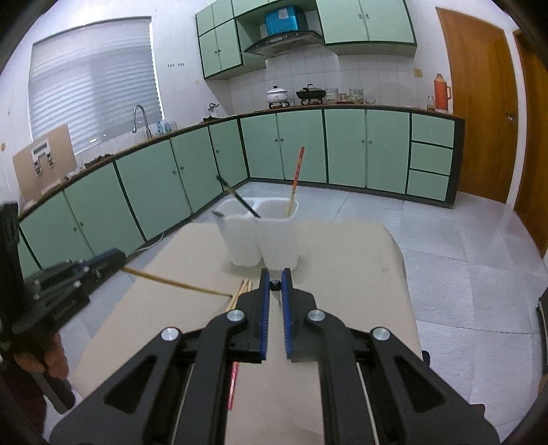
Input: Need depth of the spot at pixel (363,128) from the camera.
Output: Around 1.43 metres
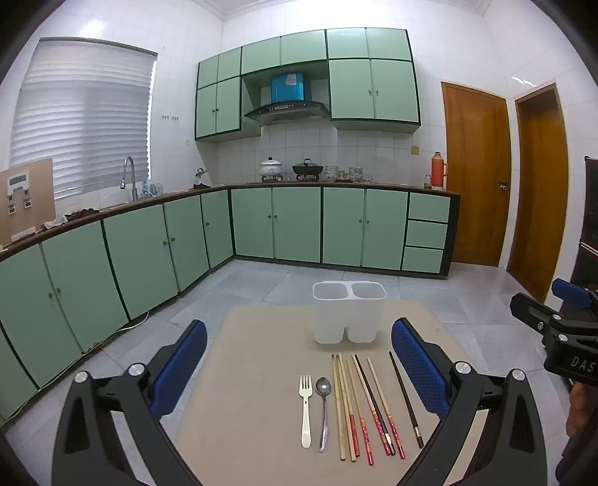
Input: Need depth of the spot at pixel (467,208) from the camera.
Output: Around 1.94 metres
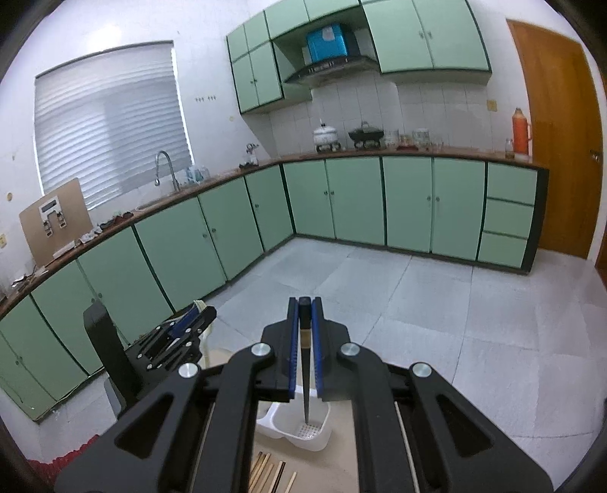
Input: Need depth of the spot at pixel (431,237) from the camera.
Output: Around 1.47 metres
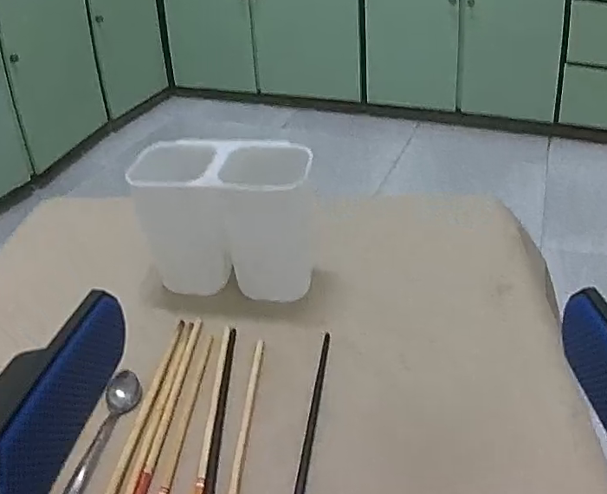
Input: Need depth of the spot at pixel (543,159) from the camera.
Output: Around 1.61 metres
